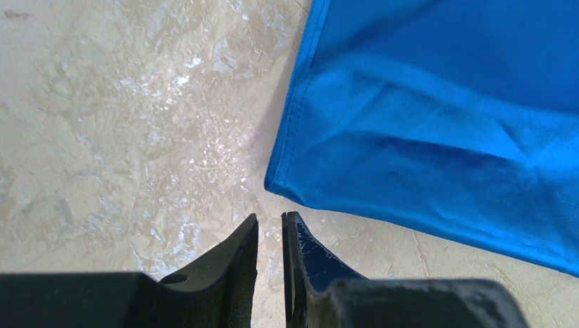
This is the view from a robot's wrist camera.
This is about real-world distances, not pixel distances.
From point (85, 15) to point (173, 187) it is 0.101 m.
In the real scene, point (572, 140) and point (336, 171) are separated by 0.130 m, point to point.
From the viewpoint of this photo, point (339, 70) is 0.160 m away.
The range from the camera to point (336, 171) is 0.177 m.
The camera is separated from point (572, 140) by 0.166 m.
